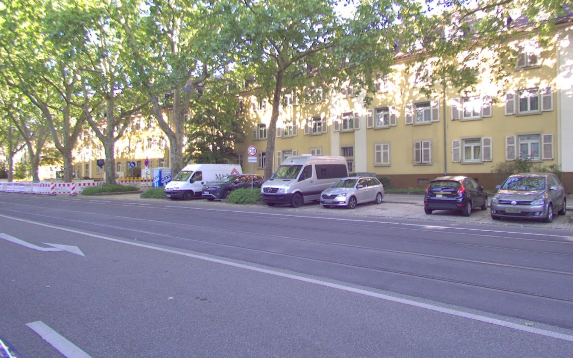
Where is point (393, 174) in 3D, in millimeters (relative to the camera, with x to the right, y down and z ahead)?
(8447, -324, 29213)

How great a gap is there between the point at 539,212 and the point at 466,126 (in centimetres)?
1560

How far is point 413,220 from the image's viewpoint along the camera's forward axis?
1260cm

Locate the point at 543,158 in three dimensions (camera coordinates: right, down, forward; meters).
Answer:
(15.91, -1.23, 22.45)

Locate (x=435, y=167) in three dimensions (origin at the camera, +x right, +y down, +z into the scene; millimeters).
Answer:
(10933, -828, 26947)

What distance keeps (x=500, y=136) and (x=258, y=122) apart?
23.0m

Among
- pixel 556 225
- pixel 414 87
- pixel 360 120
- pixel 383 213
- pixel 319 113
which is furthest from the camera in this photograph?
pixel 319 113

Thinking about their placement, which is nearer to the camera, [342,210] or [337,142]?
[342,210]

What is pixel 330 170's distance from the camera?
67.9ft

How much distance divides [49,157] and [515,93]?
72.8m

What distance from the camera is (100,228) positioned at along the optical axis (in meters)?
11.1

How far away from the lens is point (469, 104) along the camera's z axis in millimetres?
25503

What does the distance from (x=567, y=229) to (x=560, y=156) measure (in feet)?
47.7

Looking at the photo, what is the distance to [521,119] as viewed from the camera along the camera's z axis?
23.2 m

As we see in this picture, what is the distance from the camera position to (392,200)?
20603mm

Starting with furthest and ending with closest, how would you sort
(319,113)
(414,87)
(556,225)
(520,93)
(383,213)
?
(319,113)
(414,87)
(520,93)
(383,213)
(556,225)

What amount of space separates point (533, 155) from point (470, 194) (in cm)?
1233

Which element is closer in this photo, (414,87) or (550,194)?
(550,194)

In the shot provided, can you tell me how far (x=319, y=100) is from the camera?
33975 millimetres

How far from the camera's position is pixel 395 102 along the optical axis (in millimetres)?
28976

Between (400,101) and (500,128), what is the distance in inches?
295

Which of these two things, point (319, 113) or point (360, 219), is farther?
point (319, 113)

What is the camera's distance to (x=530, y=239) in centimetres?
798
